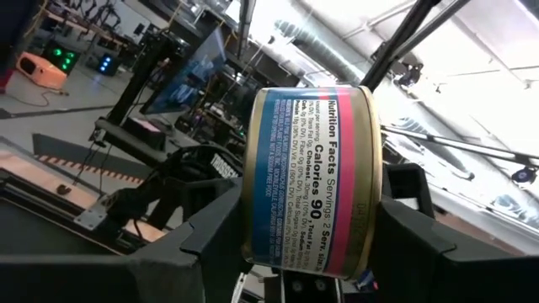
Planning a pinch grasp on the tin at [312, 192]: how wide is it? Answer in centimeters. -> 4.6 centimeters
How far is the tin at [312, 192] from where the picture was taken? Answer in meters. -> 0.092 meters
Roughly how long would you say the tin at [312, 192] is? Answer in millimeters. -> 71 millimeters
